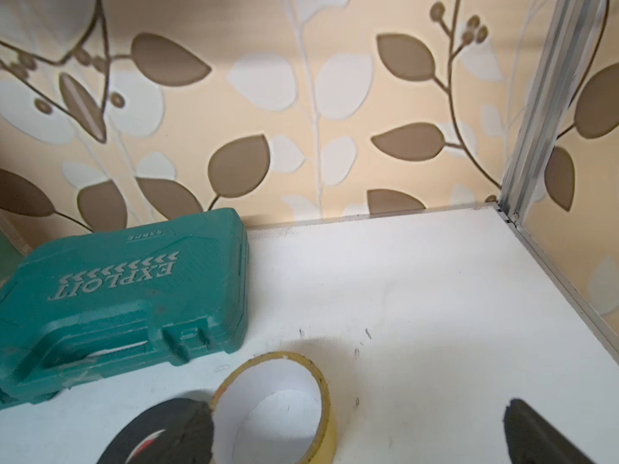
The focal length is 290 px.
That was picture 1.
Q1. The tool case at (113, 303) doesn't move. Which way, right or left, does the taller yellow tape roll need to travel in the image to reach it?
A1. left

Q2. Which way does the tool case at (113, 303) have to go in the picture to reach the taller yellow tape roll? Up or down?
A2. down

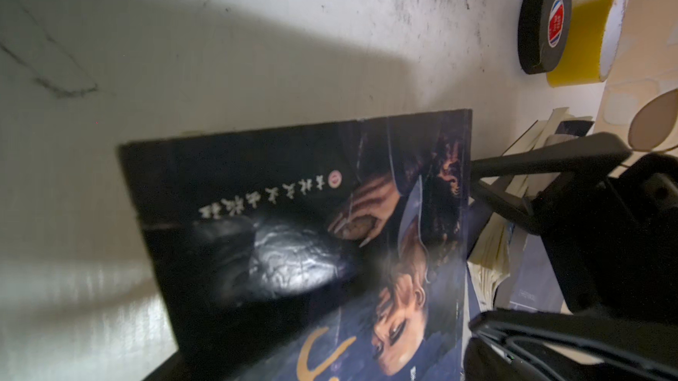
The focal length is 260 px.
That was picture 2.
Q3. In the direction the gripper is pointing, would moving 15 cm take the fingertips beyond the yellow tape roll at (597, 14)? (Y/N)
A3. N.

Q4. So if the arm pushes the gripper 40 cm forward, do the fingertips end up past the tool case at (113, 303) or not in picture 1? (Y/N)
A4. Y.

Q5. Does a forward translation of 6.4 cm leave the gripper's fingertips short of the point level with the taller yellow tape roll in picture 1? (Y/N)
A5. Y.

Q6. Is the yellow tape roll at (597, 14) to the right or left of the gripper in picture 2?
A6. right

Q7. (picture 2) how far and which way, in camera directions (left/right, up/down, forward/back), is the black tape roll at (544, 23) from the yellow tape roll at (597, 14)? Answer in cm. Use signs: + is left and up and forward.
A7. [7.7, -2.6, -2.5]

